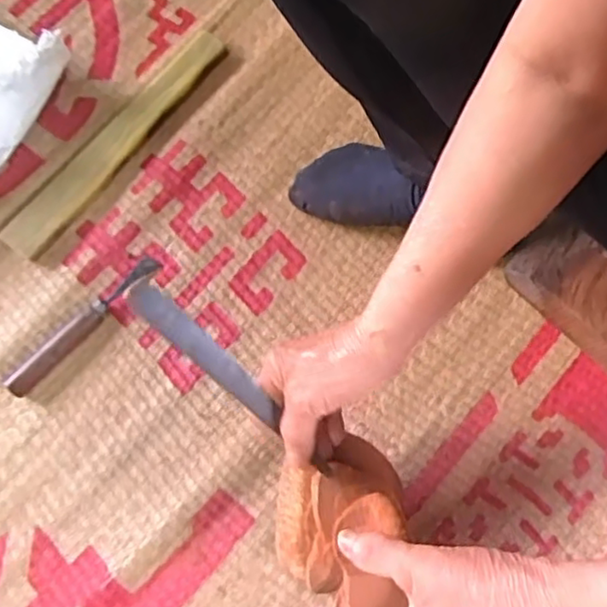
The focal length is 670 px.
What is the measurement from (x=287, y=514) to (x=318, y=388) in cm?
14.6

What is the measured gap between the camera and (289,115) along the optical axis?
66.3 cm

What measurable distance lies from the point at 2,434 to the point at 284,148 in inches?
14.22

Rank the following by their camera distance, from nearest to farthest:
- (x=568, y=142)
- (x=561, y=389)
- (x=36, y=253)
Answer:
(x=568, y=142) < (x=561, y=389) < (x=36, y=253)

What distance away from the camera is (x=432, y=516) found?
55.8 centimetres

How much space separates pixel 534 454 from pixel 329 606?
0.21 metres

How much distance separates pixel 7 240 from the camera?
63.5 centimetres

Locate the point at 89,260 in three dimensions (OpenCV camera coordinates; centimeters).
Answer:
(-19.9, -4.1, 64.2)

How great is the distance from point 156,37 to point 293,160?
20.6cm

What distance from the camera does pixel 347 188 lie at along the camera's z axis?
59.7 cm

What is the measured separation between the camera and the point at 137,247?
643 millimetres

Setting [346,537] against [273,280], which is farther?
[273,280]

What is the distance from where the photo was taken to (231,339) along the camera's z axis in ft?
2.02

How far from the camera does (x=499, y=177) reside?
35.7cm

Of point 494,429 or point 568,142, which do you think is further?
point 494,429

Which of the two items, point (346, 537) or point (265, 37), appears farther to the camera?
point (265, 37)

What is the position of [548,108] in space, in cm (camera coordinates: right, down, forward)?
(12.7, -10.1, 33.3)

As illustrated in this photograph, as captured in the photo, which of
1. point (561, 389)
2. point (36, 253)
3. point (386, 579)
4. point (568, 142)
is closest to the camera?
point (568, 142)

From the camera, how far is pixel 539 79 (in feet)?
1.08

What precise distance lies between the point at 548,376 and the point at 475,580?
0.863 feet

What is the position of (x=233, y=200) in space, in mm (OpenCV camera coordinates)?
(-67, -100, 646)

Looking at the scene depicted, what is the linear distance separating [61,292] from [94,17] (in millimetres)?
292

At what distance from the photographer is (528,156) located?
347mm
